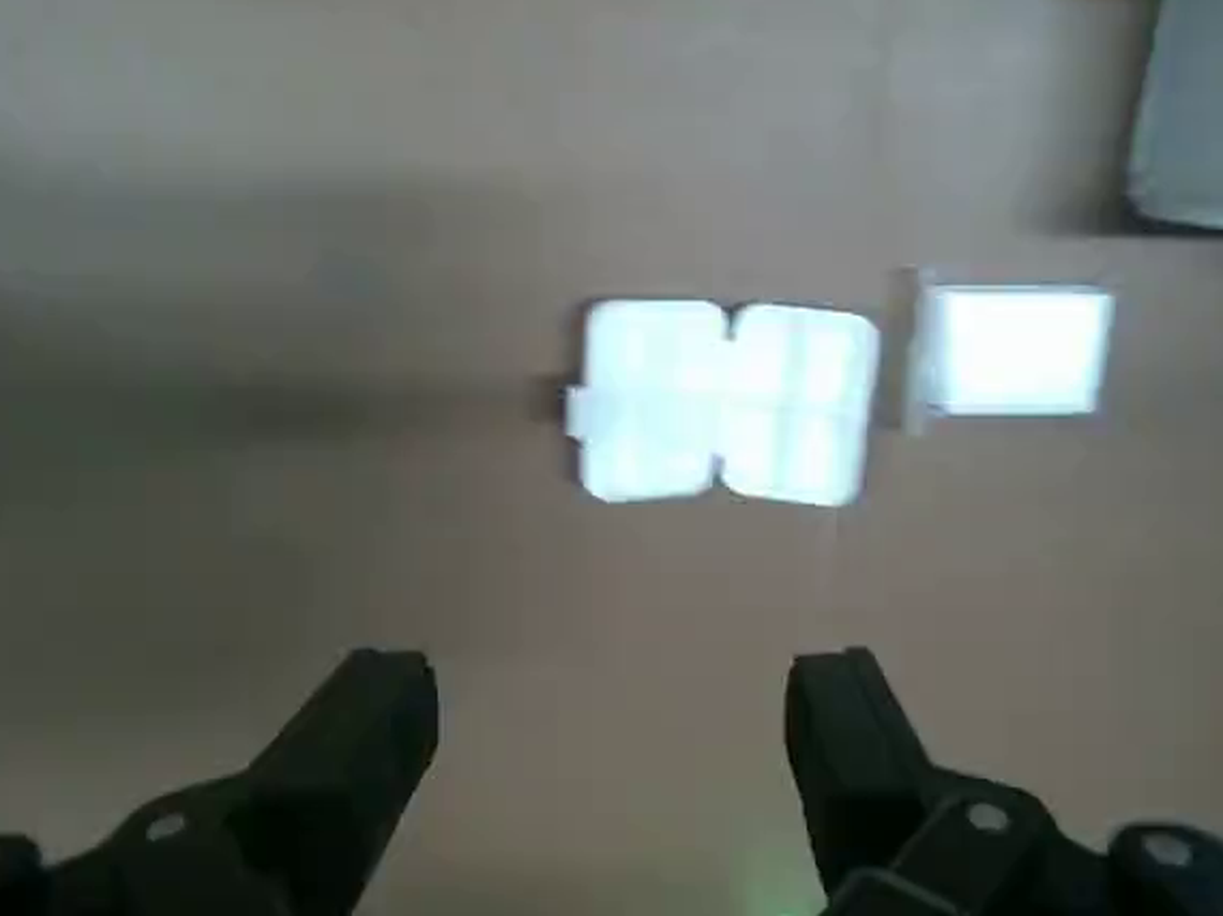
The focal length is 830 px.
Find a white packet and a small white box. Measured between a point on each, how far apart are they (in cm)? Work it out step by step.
White packet: pixel (726, 404), depth ≈ 45.9 cm
Small white box: pixel (1020, 350), depth ≈ 45.2 cm
Difference across the image ≈ 16.3 cm
Depth difference = 45.9 - 45.2 = 0.7 cm
Straight-line distance = √(difference across the image² + depth difference²) = √(16.3² + 0.7²) = 16.3 cm
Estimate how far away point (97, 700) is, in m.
0.494
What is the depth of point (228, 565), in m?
0.474
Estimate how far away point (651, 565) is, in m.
0.500
